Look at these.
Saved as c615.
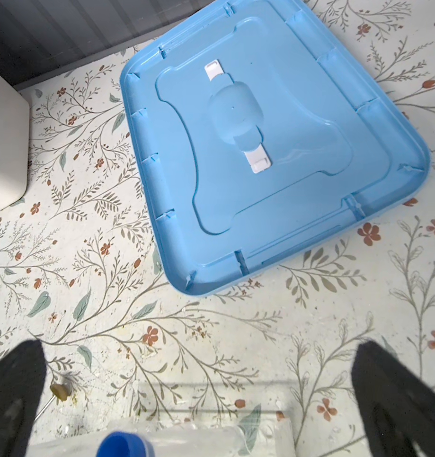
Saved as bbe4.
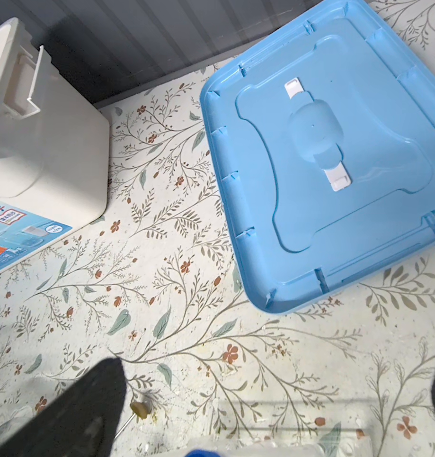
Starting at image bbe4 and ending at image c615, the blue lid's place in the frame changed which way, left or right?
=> Left
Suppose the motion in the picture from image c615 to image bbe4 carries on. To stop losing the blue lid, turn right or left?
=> Right
